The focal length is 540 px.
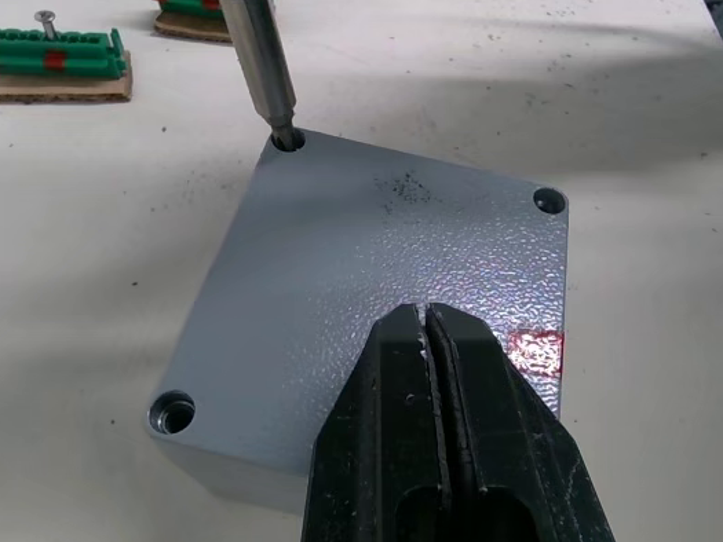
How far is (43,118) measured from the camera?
0.659 ft

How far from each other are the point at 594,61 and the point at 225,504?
233mm

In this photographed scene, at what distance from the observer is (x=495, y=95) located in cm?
22.5

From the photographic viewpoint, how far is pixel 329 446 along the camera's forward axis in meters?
0.066

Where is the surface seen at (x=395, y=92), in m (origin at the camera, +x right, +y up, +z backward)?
(0.014, 0.073, -0.221)

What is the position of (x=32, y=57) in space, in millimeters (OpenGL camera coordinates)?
(-119, 78, -197)

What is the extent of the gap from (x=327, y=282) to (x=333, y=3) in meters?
0.191

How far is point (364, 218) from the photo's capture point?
0.384 feet

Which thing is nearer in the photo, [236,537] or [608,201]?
[236,537]

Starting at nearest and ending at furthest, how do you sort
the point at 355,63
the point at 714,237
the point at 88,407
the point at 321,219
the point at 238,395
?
the point at 238,395, the point at 321,219, the point at 88,407, the point at 714,237, the point at 355,63

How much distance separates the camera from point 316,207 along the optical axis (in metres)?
0.117

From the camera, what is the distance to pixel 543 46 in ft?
0.804

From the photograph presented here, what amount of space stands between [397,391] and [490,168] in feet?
0.492

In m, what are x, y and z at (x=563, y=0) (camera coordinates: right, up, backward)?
(0.100, 0.134, -0.266)

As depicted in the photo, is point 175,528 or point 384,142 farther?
point 384,142

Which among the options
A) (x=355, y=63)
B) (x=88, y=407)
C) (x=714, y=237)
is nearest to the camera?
(x=88, y=407)

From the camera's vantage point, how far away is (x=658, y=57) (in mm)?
248

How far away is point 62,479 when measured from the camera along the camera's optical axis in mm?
137

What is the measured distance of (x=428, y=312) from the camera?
9.6 centimetres

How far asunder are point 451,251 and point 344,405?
5.1 centimetres

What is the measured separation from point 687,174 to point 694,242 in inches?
1.36

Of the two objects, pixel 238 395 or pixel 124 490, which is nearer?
pixel 238 395

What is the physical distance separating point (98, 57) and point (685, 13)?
27.5cm
